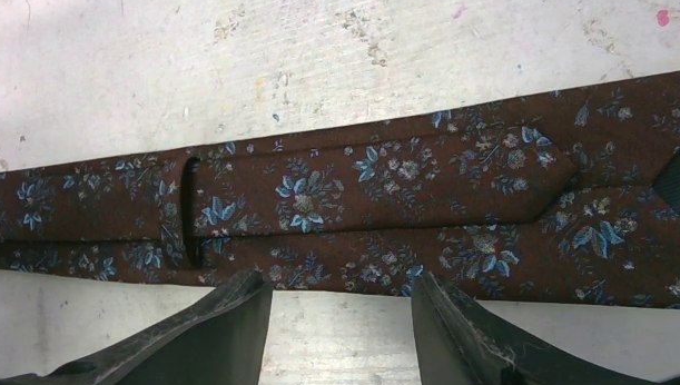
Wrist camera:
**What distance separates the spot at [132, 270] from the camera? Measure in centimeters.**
approximately 23.1 cm

